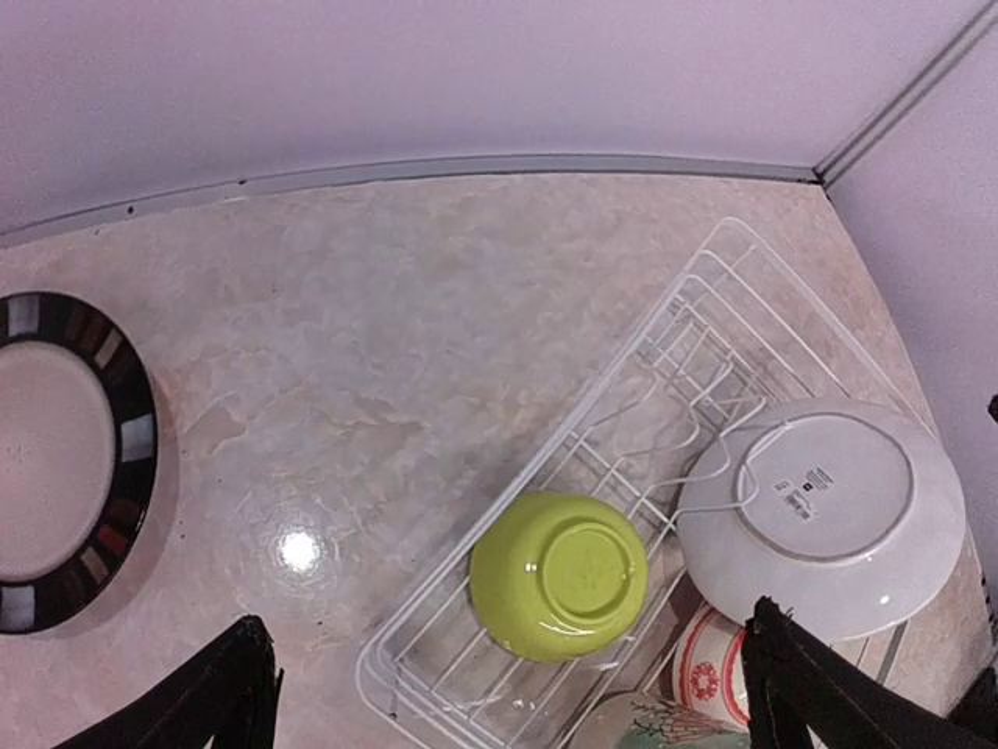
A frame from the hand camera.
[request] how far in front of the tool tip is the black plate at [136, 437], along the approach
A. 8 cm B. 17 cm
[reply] B.
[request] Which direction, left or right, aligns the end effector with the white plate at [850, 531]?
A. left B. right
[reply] B.
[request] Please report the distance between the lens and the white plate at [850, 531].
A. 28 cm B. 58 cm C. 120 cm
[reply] A.
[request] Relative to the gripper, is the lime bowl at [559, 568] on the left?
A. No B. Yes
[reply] A.
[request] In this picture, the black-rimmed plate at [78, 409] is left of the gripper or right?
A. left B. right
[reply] A.
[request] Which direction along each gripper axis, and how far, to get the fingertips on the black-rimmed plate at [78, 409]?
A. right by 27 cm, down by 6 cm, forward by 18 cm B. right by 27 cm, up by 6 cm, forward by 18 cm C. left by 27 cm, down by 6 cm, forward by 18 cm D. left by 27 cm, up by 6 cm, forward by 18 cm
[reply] C.
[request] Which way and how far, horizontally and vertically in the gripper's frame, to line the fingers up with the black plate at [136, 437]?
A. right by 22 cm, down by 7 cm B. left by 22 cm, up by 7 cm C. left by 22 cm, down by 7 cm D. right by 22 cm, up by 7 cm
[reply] C.
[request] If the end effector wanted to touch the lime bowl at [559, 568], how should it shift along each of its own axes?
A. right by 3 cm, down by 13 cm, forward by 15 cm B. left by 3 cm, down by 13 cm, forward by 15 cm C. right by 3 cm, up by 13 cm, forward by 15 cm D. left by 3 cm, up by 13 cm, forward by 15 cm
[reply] A.
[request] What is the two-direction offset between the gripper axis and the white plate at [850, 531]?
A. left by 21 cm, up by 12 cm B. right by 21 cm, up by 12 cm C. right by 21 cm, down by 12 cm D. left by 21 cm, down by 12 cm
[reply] C.
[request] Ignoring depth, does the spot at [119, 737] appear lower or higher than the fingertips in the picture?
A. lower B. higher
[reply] A.
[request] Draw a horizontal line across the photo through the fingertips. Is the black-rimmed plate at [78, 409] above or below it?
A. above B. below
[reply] A.
